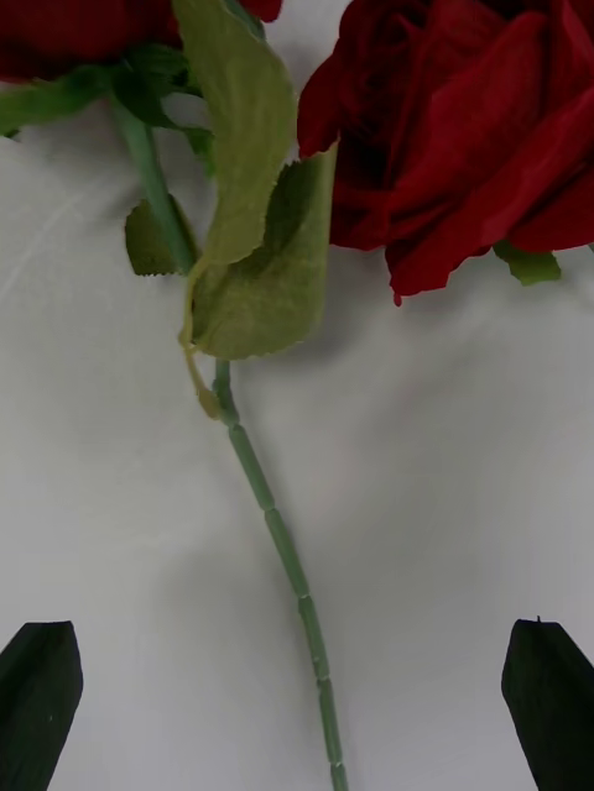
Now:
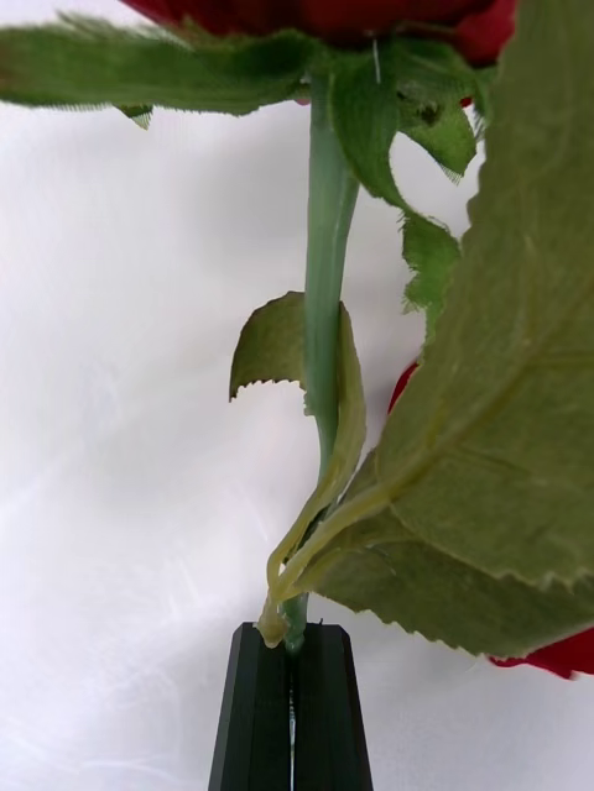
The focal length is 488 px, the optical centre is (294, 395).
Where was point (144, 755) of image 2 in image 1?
[165, 529]
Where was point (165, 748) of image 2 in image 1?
[182, 519]
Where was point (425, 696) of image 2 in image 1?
[411, 432]
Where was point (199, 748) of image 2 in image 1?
[214, 514]
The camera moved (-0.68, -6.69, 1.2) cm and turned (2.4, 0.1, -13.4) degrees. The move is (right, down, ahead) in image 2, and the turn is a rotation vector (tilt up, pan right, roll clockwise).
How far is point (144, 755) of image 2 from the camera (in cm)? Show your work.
In image 1: (165, 529)
Lens distortion: too large to triangulate
Depth by eye ≈ 13.9 cm
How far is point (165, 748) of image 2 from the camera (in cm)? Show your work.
In image 1: (182, 519)
Lens distortion: too large to triangulate
Depth by eye ≈ 14.0 cm
